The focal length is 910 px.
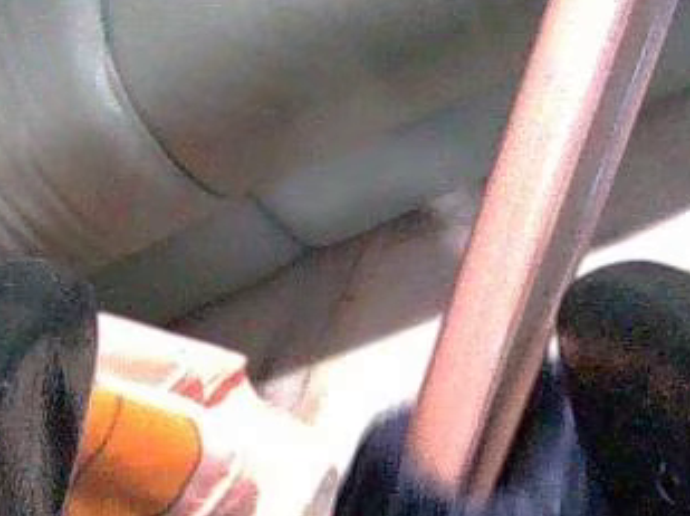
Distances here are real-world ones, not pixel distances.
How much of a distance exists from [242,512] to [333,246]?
477mm

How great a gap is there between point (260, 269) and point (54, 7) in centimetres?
31.8

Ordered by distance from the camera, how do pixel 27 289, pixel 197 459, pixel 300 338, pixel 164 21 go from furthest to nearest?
pixel 300 338
pixel 164 21
pixel 197 459
pixel 27 289

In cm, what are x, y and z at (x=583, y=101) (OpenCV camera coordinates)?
(2.4, -1.6, 9.6)

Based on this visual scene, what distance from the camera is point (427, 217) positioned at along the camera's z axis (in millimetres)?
917

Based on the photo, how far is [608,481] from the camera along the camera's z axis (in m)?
0.092

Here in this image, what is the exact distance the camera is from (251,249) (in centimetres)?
81.0

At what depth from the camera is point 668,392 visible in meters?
0.080

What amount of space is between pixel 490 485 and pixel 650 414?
0.83 inches

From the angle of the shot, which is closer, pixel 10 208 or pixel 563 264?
pixel 563 264

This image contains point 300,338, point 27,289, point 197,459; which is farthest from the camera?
point 300,338

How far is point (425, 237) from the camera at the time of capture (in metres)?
0.911

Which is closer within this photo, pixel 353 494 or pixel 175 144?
pixel 353 494

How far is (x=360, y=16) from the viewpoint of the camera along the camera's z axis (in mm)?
572

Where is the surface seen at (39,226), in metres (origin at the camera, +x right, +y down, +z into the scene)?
(-0.222, -0.022, 0.638)

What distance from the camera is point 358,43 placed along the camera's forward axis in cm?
58.3

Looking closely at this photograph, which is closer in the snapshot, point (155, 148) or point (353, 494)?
point (353, 494)

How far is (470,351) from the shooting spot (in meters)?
0.095

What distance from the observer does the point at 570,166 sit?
9.6 centimetres

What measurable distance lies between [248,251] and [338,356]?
6.15 inches

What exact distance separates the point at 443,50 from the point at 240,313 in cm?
44.5

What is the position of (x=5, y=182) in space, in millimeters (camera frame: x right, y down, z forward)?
(-240, -53, 619)

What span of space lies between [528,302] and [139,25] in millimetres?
554
